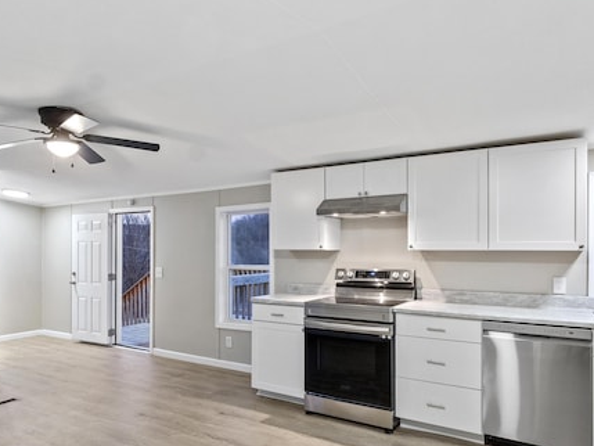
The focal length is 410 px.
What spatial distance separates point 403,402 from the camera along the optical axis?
310 centimetres

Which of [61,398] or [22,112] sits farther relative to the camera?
[61,398]

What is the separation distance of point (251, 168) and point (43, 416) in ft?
9.46

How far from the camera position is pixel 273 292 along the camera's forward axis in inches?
182

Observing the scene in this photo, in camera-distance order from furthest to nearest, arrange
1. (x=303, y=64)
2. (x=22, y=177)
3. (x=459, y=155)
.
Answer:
(x=22, y=177) → (x=459, y=155) → (x=303, y=64)

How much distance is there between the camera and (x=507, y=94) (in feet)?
7.70

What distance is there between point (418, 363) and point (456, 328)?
0.41 meters

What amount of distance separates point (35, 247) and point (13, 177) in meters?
2.02

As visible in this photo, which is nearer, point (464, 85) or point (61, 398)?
point (464, 85)

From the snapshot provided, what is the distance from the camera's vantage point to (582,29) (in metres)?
1.70

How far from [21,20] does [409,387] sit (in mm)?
3209

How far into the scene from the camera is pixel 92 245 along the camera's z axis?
638cm

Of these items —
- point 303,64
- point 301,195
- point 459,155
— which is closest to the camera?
point 303,64

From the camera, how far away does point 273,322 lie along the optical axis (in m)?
3.83

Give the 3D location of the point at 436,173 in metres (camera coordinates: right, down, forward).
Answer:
(1.18, -0.41, 3.41)

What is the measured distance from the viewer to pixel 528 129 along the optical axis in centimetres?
290

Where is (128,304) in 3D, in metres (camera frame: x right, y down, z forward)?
(-2.83, 1.38, 6.92)

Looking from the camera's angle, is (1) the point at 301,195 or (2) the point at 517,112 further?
(1) the point at 301,195

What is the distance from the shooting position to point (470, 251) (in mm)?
3502

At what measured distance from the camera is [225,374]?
4.68 m

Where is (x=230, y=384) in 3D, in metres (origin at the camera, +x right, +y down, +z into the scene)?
(-0.70, 1.73, 4.30)

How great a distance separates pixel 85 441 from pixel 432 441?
8.44 feet

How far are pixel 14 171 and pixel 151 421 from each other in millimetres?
3518
